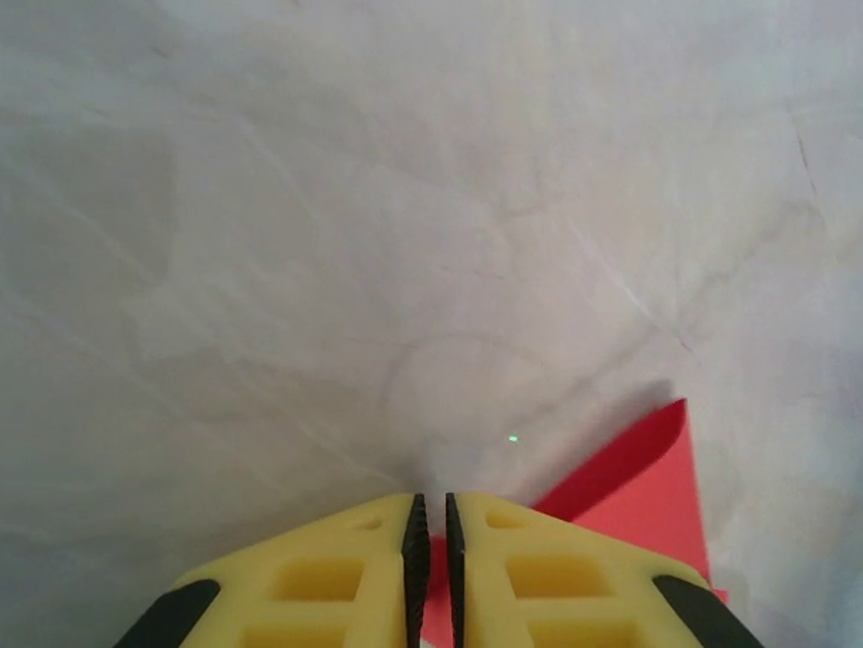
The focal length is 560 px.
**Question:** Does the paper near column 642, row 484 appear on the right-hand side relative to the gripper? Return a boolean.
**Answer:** true

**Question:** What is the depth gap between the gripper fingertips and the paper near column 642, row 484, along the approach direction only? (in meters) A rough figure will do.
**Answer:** Close to 0.02 m.

